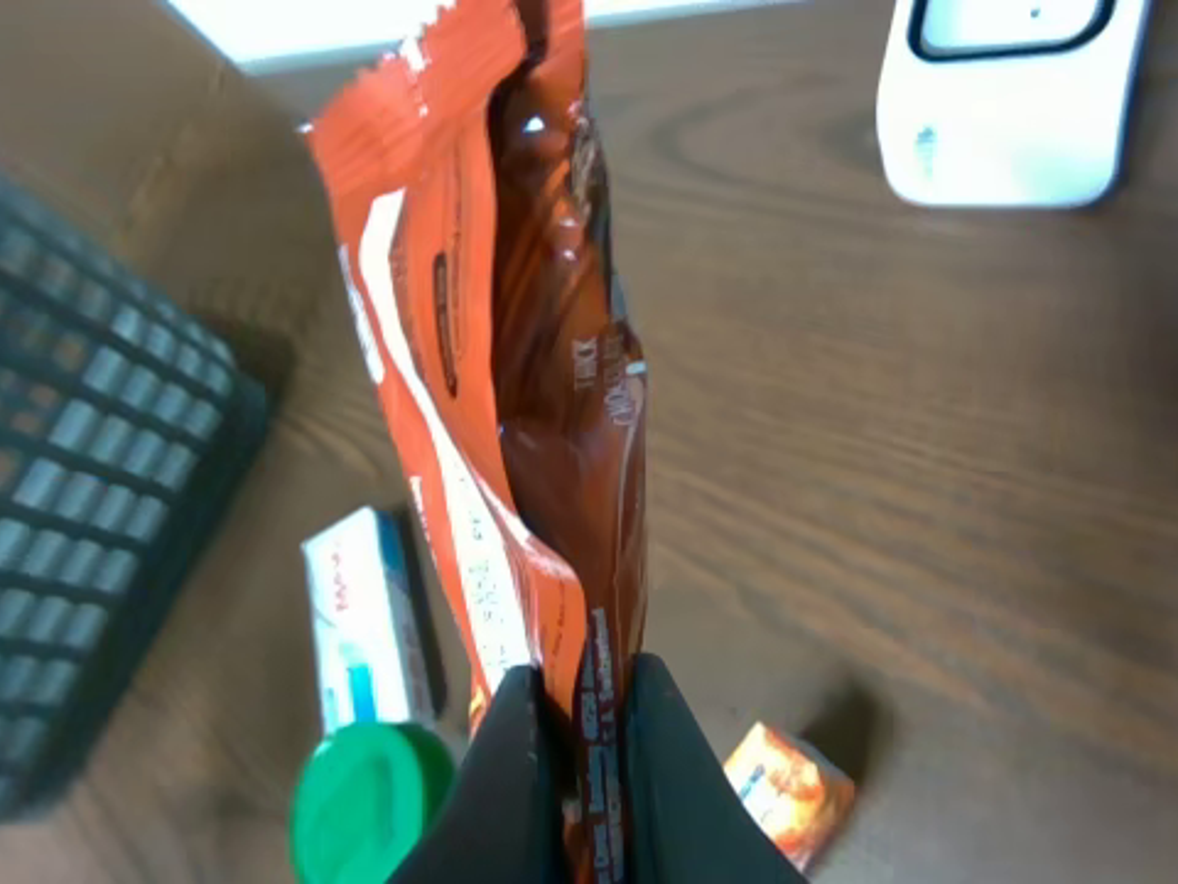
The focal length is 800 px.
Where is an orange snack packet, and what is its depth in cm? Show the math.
Position in the image: (793, 789)
Endpoints: (733, 751), (833, 831)
Apparent size = √((833 − 733)² + (831 − 751)²) = 128 px
True size ≈ 4.1 cm
Depth = focal length × true size ÷ apparent size = 800 × 4.1 ÷ 128 = 25.6 cm
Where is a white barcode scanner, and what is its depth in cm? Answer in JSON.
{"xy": [1007, 77], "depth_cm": 29.4}
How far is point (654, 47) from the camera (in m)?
0.512
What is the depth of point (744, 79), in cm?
45.8
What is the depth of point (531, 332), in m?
0.077
